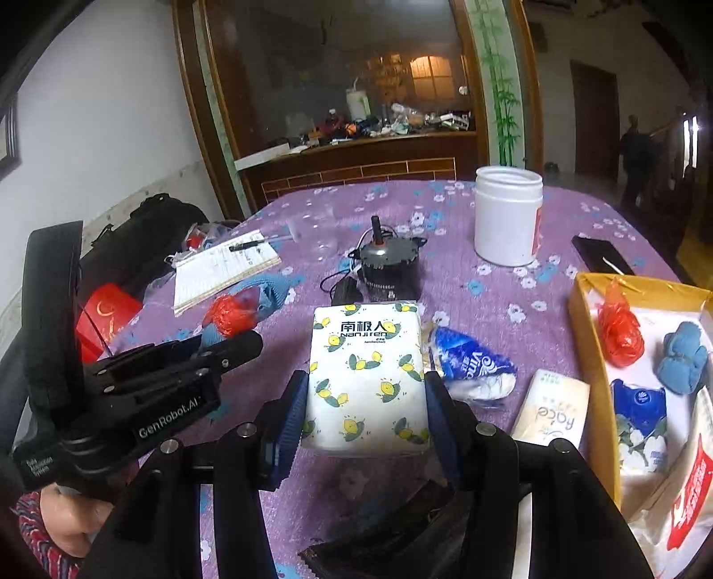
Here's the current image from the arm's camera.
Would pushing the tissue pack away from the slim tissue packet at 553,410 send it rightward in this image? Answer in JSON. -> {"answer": "no"}
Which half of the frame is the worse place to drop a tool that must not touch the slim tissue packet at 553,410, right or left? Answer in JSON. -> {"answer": "right"}
